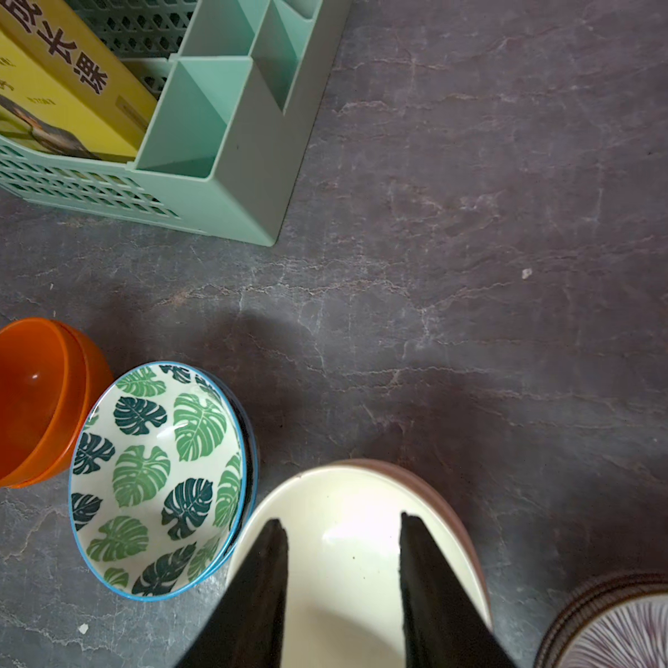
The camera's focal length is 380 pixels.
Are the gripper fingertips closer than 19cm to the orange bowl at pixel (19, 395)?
No.
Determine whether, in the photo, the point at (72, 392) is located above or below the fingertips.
Above.
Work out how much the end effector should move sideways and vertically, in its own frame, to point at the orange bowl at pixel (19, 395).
Left 25.4cm, down 9.0cm.
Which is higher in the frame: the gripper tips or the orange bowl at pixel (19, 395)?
The orange bowl at pixel (19, 395).
